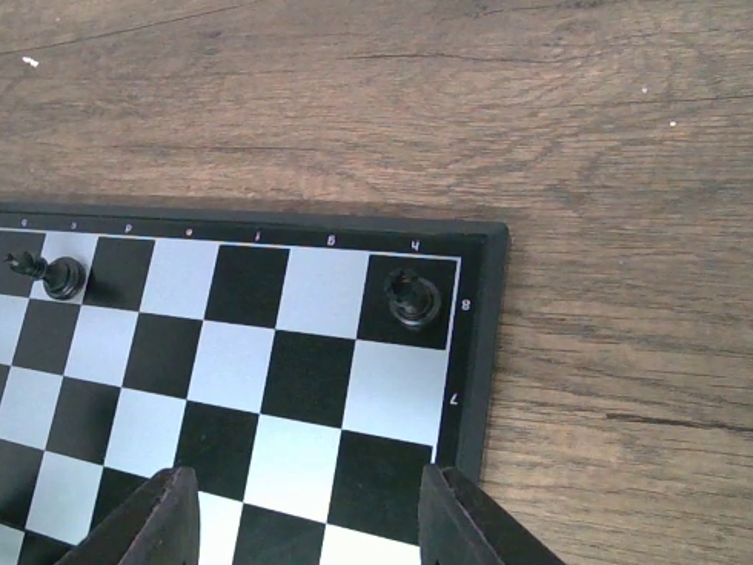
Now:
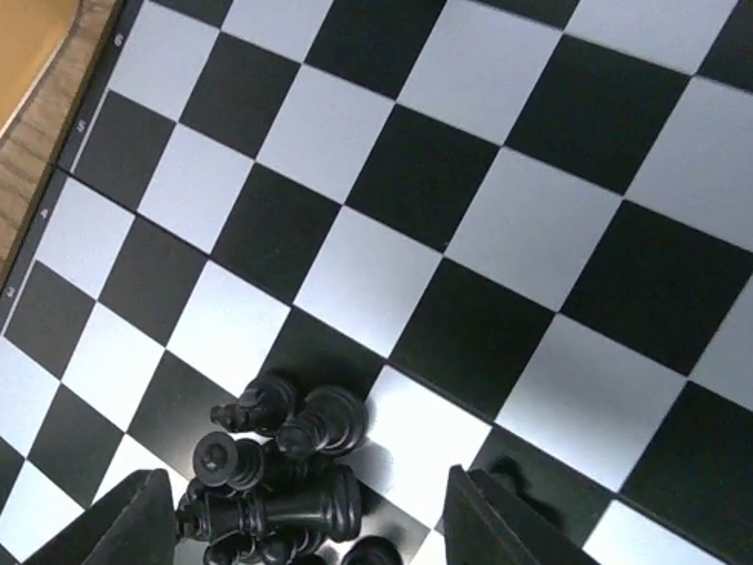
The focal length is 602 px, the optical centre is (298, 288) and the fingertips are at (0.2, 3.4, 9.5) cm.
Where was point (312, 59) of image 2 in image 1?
[16, 361]
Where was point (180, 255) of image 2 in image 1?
out of view
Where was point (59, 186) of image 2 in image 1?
out of view
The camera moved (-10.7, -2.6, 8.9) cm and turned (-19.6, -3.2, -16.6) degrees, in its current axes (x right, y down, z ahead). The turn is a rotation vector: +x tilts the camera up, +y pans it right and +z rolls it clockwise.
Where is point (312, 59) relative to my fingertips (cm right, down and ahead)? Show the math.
Match in image 1: (16, 361)
Lens distortion: small
Corrected for the turn = (16, 361) rotated by (19.6, 3.2, 16.6) degrees = (67, 75)
Disparity in x = 67 - 312 = -245 px
Pixels from centre = 67 - 298 = -231 px
Depth = (focal length * move right - pixels from centre * move ahead) / disparity = (602 * (-10.7) - (-231) * 8.9) / (-245) = (-6441.4 - (-2055.9)) / (-245) = -4385.5 / (-245) = 17.9 cm
Right of the camera = (x - centre x) * depth / focal length = (312 - 298) * 17.9 / 602 = 0.4 cm
Down from the camera = (y - centre y) * depth / focal length = (59 - 288) * 17.9 / 602 = -6.8 cm
Offset = (right, down, depth) - fingertips = (0.4, -6.8, 17.9) - (0.2, 3.4, 9.5) = (0.2, -10.2, 8.4) cm
Between the fingers? no
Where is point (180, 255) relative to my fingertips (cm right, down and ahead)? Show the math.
Match in image 1: out of view, so can't triangulate
Estimated depth ~ 18.8 cm
Right of the camera = (x - centre x) * depth / focal length = (180 - 298) * 18.8 / 602 = -3.7 cm
Down from the camera = (y - centre y) * depth / focal length = (255 - 288) * 18.8 / 602 = -1.0 cm
Offset = (right, down, depth) - fingertips = (-3.7, -1.0, 18.8) - (0.2, 3.4, 9.5) = (-3.9, -4.4, 9.3) cm
Between the fingers? no
